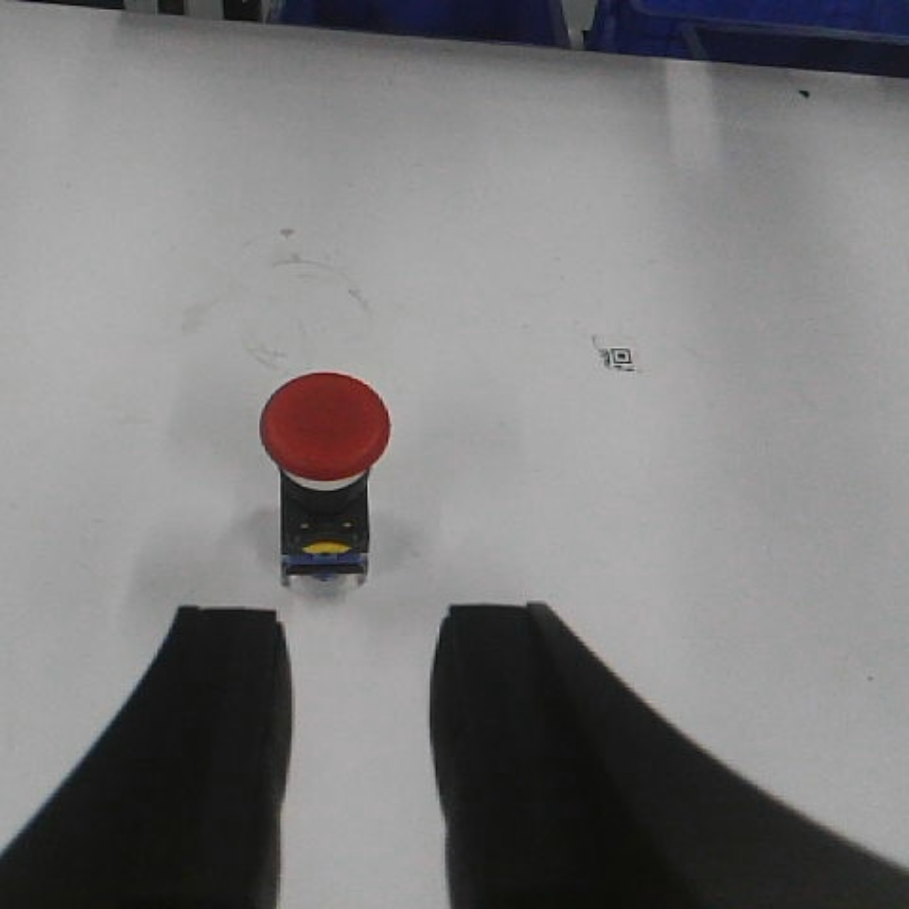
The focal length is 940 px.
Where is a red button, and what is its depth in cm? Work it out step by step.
Position in the image: (322, 427)
Edges: (260, 427), (389, 427)
Size in pixels = 389 − 260 = 129 px
Actual size ≈ 3.8 cm
Depth = focal length × actual size / size in pixels = 940 × 3.8 / 129 = 27.7 cm
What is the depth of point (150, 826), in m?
0.073
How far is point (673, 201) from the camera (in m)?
0.449
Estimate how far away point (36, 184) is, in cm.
43.0
